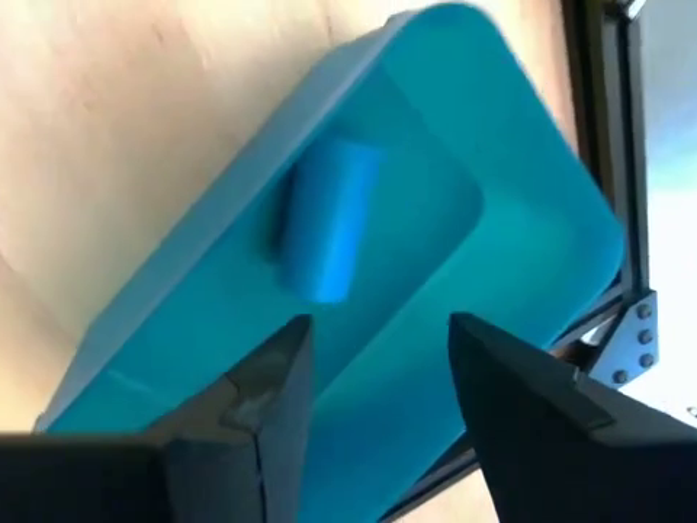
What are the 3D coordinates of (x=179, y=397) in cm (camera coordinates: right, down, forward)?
(-7.7, 6.2, 21.1)

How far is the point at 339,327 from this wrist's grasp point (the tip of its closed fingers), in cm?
12.0

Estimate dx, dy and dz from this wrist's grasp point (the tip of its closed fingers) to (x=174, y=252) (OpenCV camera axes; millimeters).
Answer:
(-65, -22, 50)

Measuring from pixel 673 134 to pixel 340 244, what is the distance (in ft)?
0.64

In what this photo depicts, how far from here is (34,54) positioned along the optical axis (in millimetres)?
143

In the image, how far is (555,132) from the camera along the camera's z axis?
0.15m

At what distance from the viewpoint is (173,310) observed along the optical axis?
0.634ft

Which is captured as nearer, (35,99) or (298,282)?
(35,99)

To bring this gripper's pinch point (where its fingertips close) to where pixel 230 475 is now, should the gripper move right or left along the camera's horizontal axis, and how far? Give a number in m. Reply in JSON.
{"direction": "left", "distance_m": 0.019}

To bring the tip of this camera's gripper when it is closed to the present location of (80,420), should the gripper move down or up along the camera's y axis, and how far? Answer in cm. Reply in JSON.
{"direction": "down", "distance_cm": 5.0}

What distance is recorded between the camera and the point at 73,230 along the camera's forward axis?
0.548 feet

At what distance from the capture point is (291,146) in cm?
13.2

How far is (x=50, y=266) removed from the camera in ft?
0.55

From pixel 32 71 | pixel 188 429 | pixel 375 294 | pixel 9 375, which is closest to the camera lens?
pixel 188 429

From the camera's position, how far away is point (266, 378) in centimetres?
7.4

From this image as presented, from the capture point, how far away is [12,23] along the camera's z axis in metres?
0.14

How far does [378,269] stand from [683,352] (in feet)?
0.90

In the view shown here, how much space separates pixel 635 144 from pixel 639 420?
0.21 meters

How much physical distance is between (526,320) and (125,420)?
0.18m

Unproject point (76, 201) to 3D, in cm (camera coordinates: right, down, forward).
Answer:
(-9.7, -2.1, 16.4)

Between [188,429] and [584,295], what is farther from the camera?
[584,295]

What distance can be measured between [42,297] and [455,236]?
0.18 m

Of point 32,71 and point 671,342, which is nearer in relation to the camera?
point 32,71

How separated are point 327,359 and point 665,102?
0.696 feet

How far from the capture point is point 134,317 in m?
0.14

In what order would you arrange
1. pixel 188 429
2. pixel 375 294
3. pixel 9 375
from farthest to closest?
pixel 375 294 > pixel 9 375 > pixel 188 429

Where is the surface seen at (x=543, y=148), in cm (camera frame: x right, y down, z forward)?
(6.6, -3.8, 16.3)
